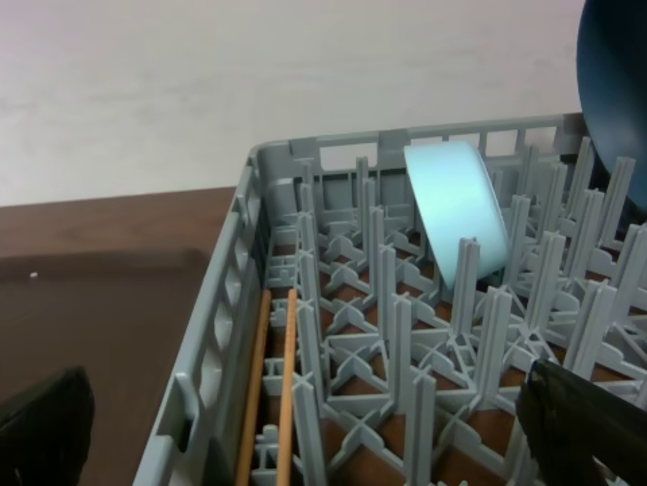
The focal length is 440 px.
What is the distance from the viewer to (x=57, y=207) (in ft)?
1.964

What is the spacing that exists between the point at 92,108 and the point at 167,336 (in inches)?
14.29

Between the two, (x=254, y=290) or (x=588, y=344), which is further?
(x=254, y=290)

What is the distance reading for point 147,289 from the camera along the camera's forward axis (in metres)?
0.414

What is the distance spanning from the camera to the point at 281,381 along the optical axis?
294 mm

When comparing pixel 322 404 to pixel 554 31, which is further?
pixel 554 31

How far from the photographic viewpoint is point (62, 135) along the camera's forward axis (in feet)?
1.864

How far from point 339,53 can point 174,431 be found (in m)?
0.468

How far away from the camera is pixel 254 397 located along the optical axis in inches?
10.85

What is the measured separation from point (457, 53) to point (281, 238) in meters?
0.309

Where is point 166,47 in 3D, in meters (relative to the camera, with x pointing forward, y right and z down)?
(0.517, -0.191, -0.236)

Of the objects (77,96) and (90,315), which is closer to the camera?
(90,315)

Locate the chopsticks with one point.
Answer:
(289, 373)

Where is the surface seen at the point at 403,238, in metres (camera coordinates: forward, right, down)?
(0.438, 0.078, -0.005)

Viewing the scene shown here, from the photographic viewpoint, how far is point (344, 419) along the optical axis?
0.264m

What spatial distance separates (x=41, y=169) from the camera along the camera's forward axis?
59.2cm

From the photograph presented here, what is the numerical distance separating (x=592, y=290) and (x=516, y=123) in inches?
10.62

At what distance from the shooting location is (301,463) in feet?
0.795
